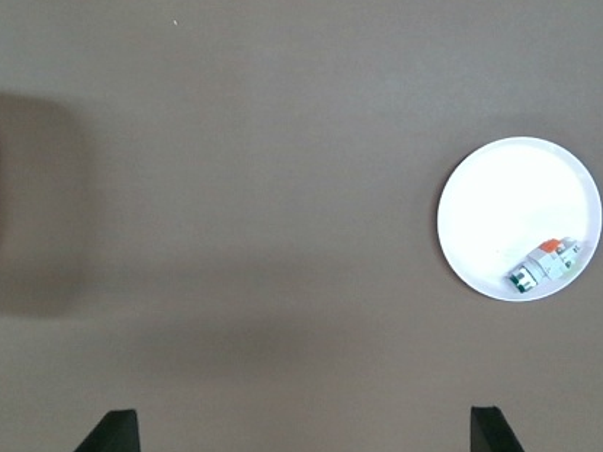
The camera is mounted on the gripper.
The white plate is approximately 18.5 centimeters in width.
